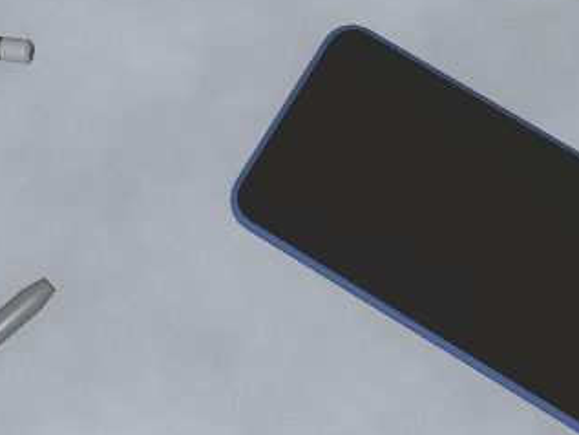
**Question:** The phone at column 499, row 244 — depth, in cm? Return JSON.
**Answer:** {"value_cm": 27.6}

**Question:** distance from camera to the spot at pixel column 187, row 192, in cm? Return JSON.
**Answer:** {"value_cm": 28.2}

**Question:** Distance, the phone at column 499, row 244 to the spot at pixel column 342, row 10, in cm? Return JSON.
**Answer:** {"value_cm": 9.0}

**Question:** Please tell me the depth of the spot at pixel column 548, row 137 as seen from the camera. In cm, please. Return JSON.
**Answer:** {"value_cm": 28.2}

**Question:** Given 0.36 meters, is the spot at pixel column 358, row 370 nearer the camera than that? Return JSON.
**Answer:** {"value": true}

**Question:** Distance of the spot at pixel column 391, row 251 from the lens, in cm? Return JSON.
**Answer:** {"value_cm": 27.4}

